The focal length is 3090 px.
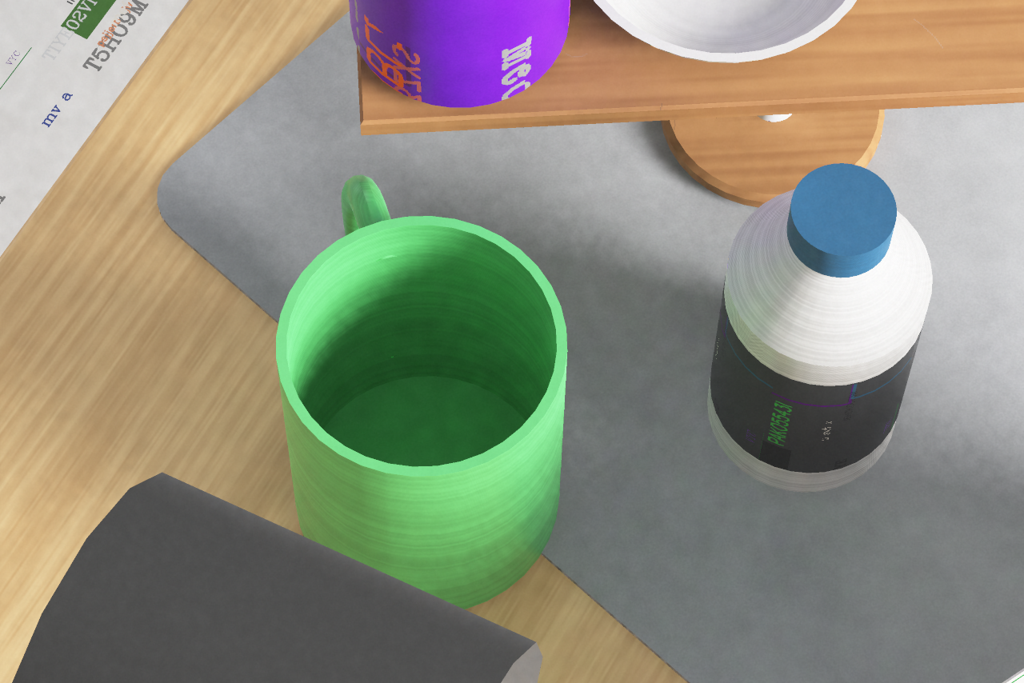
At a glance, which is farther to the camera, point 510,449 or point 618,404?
point 618,404

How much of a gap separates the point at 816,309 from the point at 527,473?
0.10 meters

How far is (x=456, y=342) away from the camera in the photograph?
3.162ft

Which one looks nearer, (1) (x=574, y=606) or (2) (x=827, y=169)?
(2) (x=827, y=169)

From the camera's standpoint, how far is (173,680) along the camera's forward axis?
1.715 ft

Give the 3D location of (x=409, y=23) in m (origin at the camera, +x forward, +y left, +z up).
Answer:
(0.882, 0.029, 0.091)

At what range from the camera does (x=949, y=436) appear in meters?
0.98

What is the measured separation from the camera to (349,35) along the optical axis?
3.443 ft

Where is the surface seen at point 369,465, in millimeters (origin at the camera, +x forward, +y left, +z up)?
(863, 40, -35)

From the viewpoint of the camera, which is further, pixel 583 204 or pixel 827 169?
pixel 583 204

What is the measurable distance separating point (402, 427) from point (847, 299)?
166 millimetres

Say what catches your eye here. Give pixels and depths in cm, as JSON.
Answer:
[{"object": "mug", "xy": [425, 390], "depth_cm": 98.5}]

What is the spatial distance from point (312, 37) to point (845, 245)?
10.07 inches

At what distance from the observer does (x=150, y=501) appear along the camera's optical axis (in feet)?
1.79

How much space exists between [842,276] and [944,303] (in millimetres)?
137

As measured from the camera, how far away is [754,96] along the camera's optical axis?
92.7 cm

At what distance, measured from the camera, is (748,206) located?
1.02 metres

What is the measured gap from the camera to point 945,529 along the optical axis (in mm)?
969
